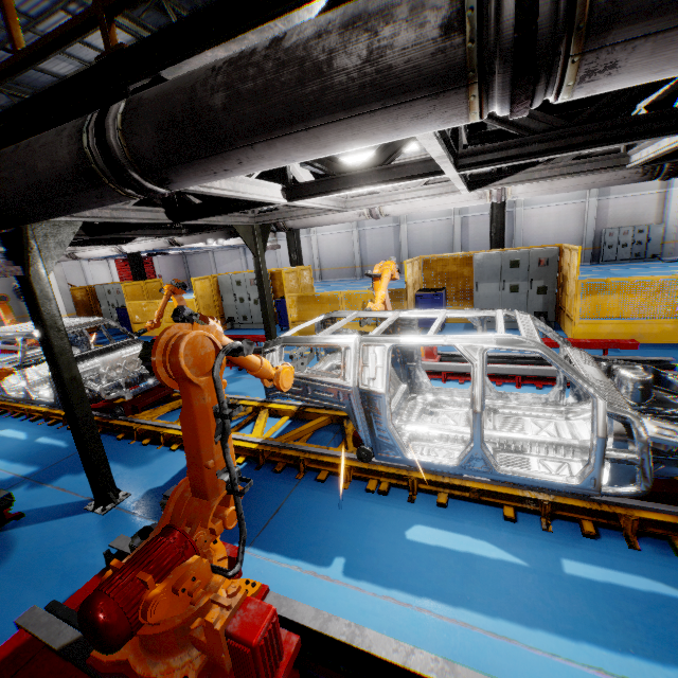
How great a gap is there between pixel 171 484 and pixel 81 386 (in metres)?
1.68

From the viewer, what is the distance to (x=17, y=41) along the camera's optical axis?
261 centimetres

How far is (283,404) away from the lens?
19.6 ft

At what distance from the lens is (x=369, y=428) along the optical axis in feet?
12.0

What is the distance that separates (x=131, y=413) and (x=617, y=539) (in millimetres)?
7082

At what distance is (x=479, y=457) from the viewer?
3.23 m

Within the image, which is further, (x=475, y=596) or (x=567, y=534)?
(x=567, y=534)

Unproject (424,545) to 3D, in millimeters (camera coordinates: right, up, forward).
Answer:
(809, -1954, 3215)

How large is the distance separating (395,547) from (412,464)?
777 mm

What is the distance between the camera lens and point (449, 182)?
5.23m

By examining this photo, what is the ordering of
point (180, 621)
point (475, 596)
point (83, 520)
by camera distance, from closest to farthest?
point (180, 621) → point (475, 596) → point (83, 520)

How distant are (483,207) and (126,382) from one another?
2469 centimetres

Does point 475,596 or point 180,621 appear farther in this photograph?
point 475,596

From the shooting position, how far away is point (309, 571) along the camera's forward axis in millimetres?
3072

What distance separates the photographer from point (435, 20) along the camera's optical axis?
111 centimetres

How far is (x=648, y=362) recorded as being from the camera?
5.97 meters

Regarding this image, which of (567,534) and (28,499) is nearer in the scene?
(567,534)

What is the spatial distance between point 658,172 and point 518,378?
11.5 feet

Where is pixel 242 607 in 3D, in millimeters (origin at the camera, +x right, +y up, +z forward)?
(-589, -1631, 2059)

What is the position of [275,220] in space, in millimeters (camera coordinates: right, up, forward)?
(-1227, 2299, 6598)

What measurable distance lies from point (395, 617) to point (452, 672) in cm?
75

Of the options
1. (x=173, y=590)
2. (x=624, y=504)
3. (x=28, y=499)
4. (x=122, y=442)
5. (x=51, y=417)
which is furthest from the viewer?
(x=51, y=417)

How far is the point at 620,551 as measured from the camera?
2953mm
